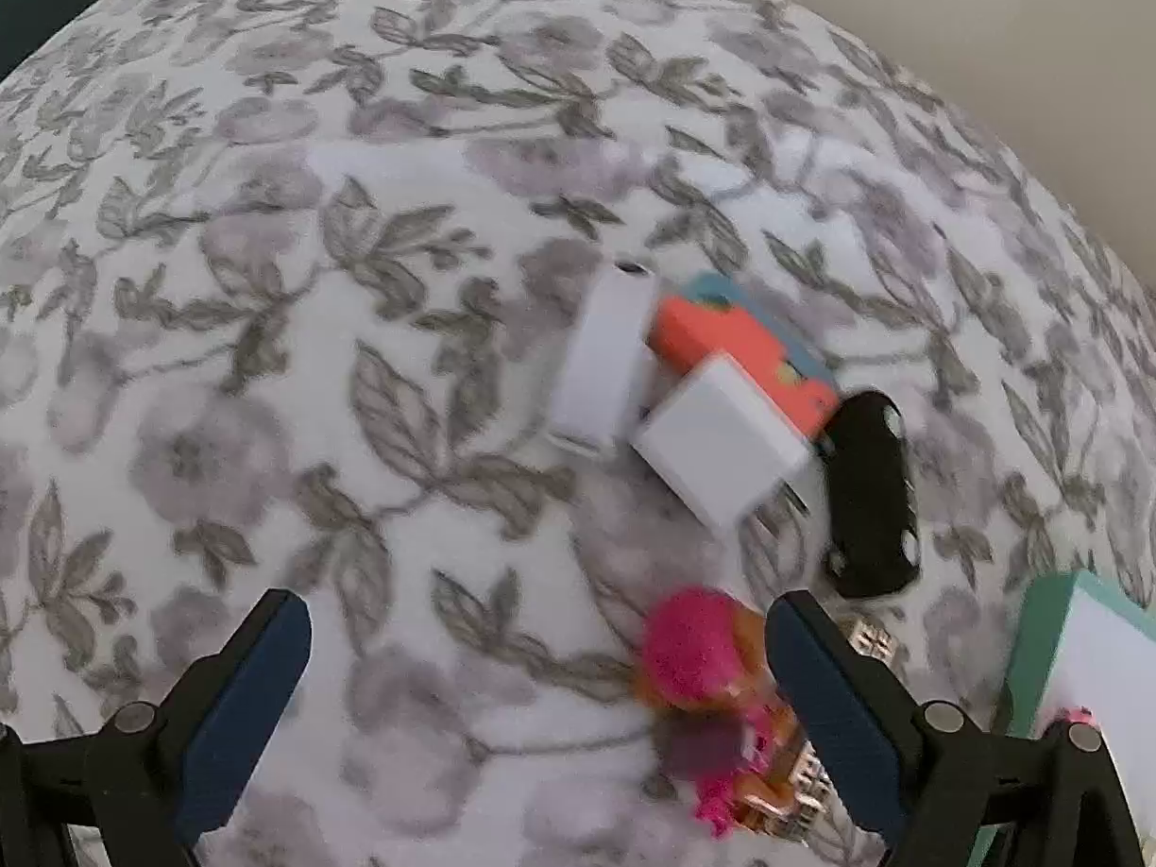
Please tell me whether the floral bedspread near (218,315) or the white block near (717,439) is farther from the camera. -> The floral bedspread
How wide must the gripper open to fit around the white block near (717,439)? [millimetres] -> 41 millimeters
